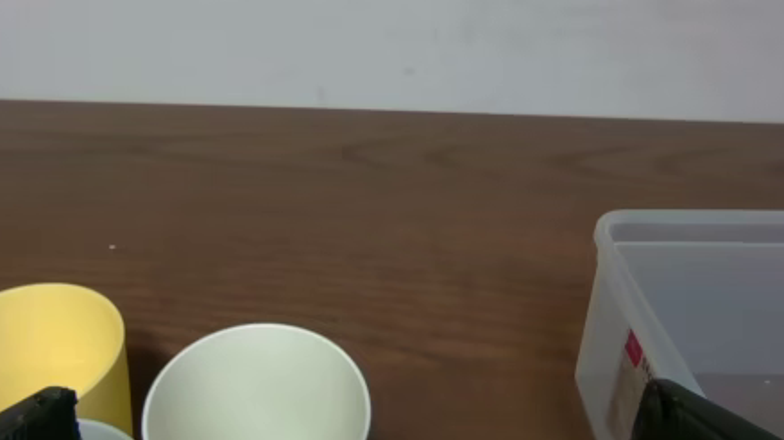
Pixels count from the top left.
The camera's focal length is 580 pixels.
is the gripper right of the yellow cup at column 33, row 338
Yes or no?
Yes
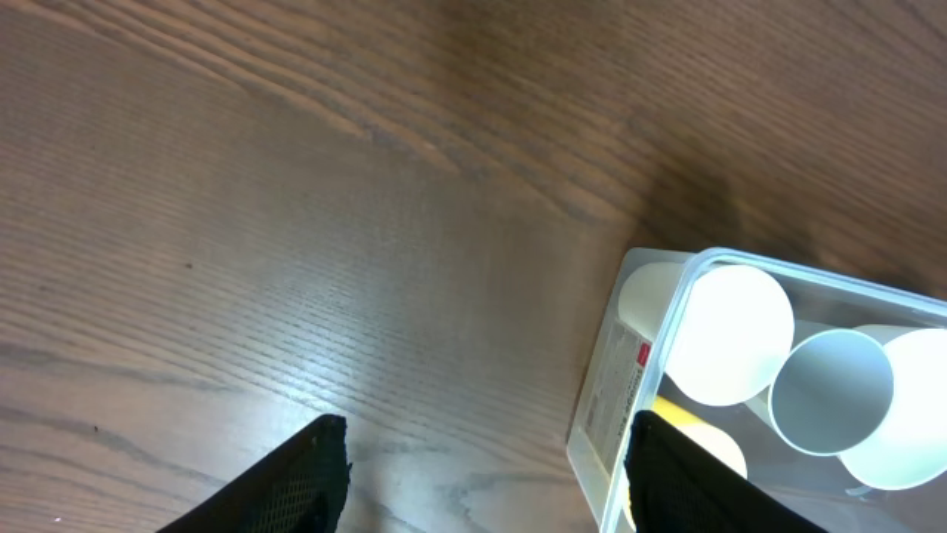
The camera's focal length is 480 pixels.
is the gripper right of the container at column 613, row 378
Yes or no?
No
